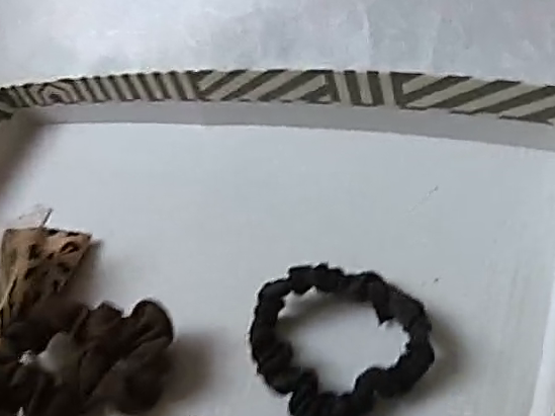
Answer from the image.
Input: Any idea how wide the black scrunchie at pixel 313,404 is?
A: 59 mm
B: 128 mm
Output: A
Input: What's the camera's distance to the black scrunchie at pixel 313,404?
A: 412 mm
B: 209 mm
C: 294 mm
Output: B
